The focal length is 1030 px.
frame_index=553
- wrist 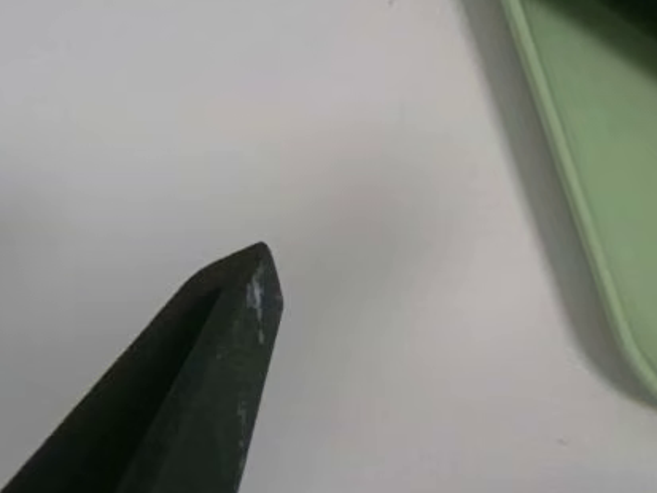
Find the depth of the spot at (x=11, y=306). Approximately 0.233 meters.
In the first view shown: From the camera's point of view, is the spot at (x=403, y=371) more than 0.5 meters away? No.
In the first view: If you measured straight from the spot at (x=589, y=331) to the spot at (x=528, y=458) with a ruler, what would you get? Approximately 0.032 meters.
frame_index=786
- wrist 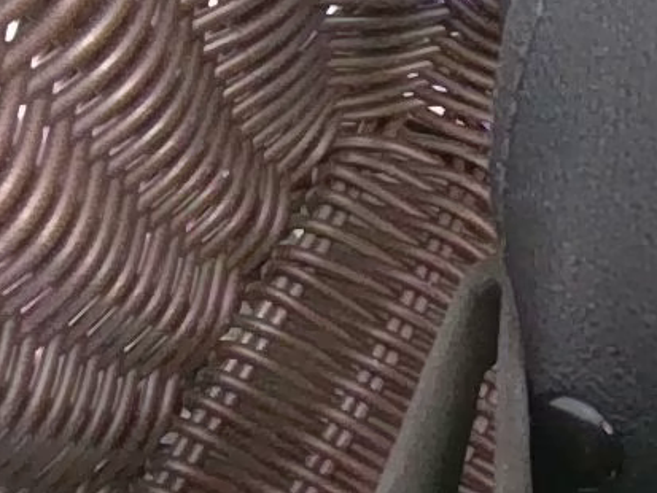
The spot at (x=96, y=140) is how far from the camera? Approximately 0.155 meters.
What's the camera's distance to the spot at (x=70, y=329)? Approximately 0.166 meters.
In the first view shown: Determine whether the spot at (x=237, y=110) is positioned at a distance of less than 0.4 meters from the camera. Yes.
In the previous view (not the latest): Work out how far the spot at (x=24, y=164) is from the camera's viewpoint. Approximately 0.234 meters.
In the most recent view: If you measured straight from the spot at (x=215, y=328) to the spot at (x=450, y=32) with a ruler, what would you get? Approximately 0.072 meters.
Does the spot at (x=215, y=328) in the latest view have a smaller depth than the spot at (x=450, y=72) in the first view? Yes.
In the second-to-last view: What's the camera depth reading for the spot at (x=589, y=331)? Approximately 0.229 meters.
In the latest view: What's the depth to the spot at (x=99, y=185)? Approximately 0.159 meters.
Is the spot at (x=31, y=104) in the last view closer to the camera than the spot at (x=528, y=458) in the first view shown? Yes.
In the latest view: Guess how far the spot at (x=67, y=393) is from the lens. Approximately 0.171 meters.
